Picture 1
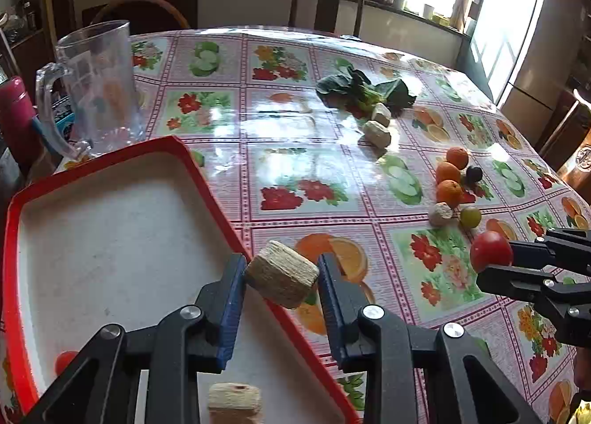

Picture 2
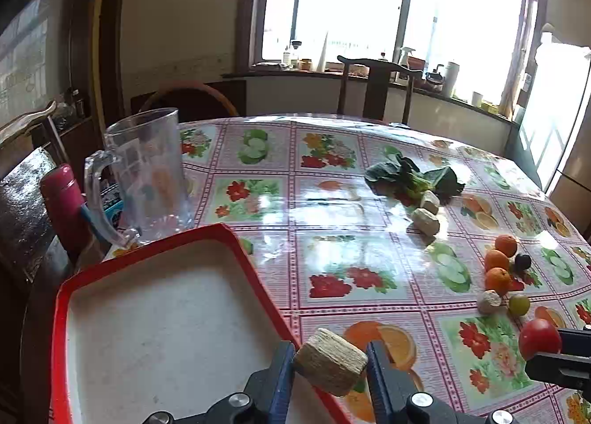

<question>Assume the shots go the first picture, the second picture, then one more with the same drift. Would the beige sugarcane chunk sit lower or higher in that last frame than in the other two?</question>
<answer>Lower</answer>
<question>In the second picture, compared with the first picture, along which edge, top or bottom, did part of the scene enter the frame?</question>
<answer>Top</answer>
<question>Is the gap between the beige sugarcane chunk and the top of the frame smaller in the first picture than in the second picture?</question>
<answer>Yes</answer>
